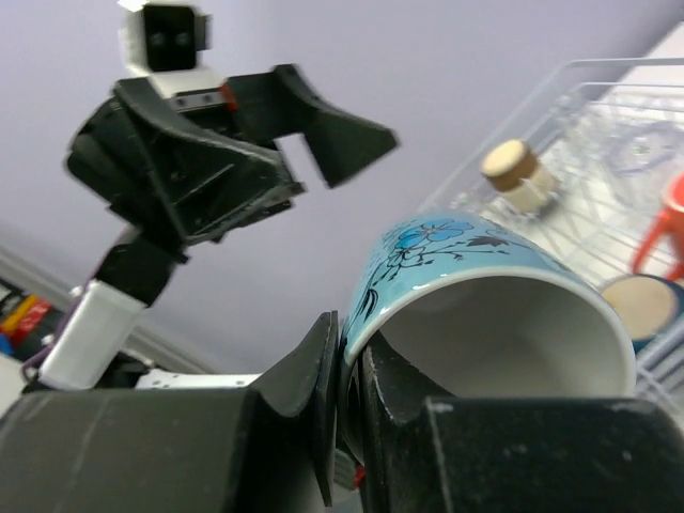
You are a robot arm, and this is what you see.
Between the dish rack at (x=599, y=118) and the surface at (x=268, y=197), the one lying at greater depth is the dish rack at (x=599, y=118).
In the real scene, the dark-blue mug at (x=641, y=305) and the small tan cup at (x=513, y=171) are separated by 26.7 centimetres, point to point.
Relative to the camera, the small tan cup at (x=513, y=171) sits at a depth of 54.6 centimetres.
The estimated depth of the dark-blue mug at (x=641, y=305) from the camera is 32.7 centimetres.
The orange mug at (x=668, y=230) has a depth from the camera of 33.5 centimetres.
From the viewpoint of this photo, the surface at (x=245, y=361) is 85.8 centimetres away.
